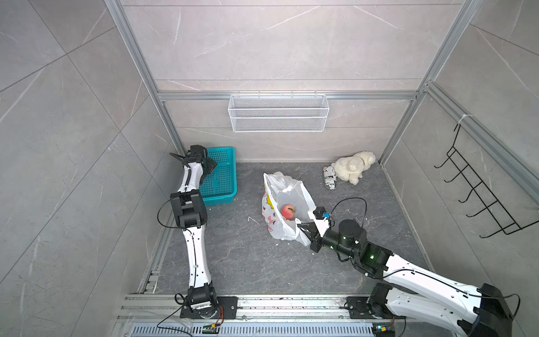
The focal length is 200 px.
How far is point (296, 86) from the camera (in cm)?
91.4
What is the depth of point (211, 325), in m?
0.733
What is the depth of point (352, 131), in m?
1.105
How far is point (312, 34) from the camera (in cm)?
75.8
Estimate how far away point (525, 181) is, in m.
0.536
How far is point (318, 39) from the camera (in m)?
0.774
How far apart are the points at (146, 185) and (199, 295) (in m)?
0.537
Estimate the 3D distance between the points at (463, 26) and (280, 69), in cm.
66.3
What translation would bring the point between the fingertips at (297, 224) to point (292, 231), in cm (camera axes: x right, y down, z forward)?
-1.6, 3.0, 2.8
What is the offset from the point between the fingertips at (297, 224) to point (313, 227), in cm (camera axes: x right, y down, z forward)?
4.0, -1.2, -8.5
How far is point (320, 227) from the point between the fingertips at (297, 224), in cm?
10.9
